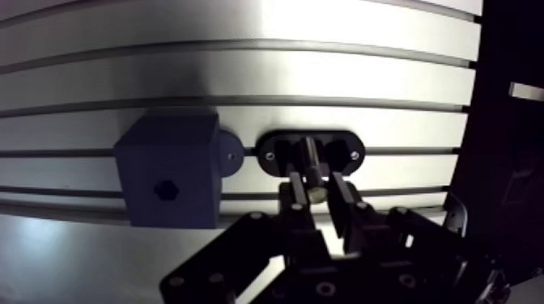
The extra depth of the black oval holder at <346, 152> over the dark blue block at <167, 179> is 0.043 m.
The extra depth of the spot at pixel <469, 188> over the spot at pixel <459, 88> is 1.217 m.
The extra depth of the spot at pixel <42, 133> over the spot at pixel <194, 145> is 0.060 m.
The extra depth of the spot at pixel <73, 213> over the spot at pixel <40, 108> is 0.046 m.
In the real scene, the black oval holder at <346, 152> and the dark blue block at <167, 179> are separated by 0.153 m, point to point.
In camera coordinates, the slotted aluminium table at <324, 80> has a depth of 0.267 m.
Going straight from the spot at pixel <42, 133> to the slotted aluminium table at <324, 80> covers 0.295 m.
